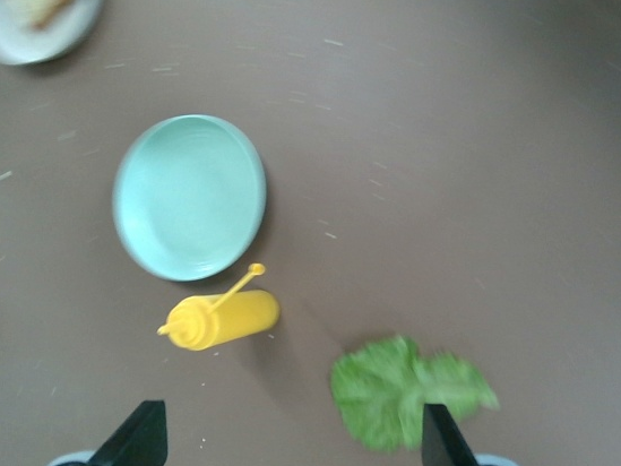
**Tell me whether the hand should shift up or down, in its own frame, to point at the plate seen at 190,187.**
up

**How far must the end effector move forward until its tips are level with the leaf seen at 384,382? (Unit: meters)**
0.289 meters

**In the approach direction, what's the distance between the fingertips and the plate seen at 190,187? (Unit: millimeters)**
394 millimeters

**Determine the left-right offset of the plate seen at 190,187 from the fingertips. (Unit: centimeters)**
left by 15.5 centimeters

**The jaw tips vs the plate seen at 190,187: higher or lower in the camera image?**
lower

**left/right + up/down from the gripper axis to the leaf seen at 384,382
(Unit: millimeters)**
right by 74 millimeters / down by 111 millimeters

